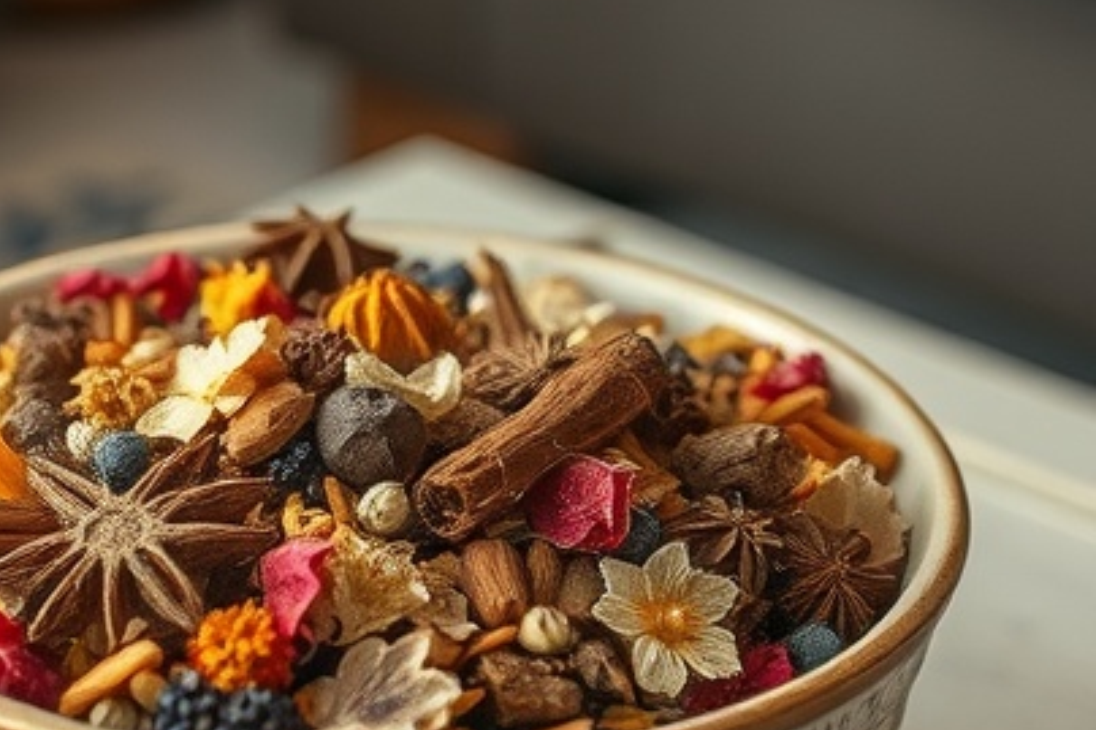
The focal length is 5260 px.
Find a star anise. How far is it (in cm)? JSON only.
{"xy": [128, 546], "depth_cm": 74.5}
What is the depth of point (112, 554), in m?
0.745
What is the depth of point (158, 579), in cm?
74.1
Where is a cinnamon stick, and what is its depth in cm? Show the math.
Location: (541, 435)
Edges: (424, 519), (655, 348)
Apparent size = sqrt((655 - 424)**2 + (519 - 348)**2) = 287 px
Physical size ~ 4.1 cm
Depth = focal length * physical size / apparent size = 5260 * 4.1 / 287 = 75.1 cm
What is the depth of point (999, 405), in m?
0.972
